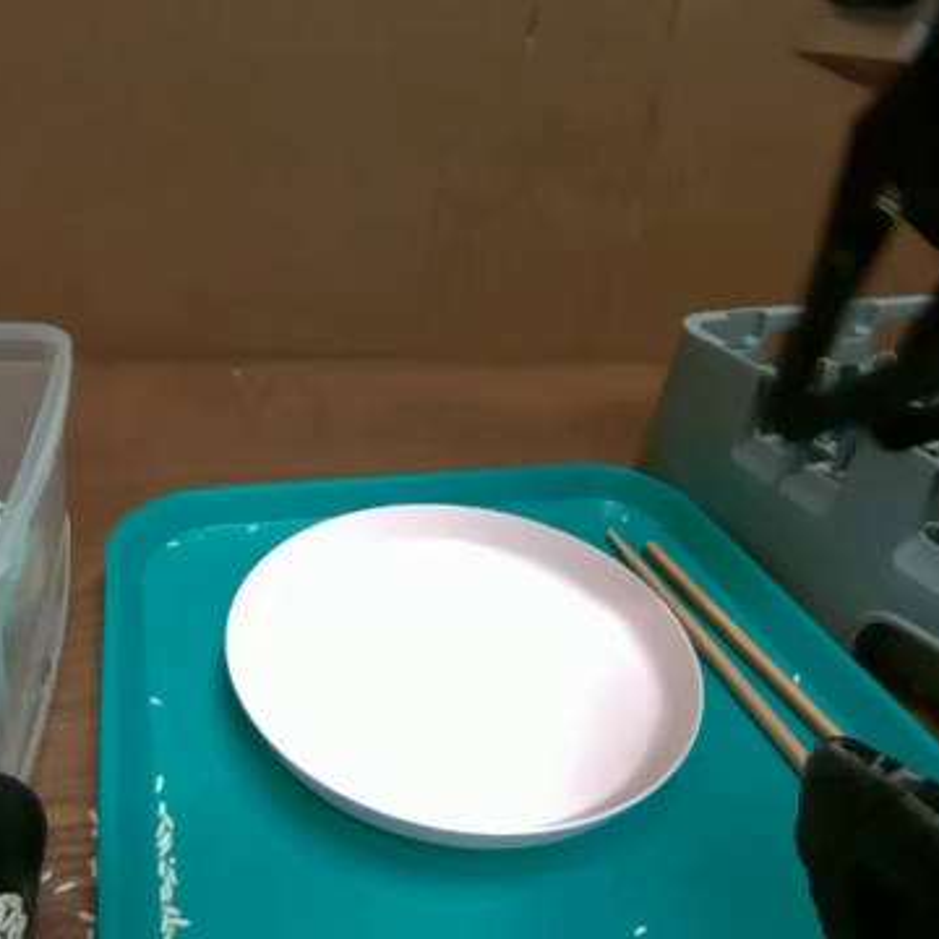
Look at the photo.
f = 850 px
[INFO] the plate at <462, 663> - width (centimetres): 18.3
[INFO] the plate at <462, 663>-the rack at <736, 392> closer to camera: plate
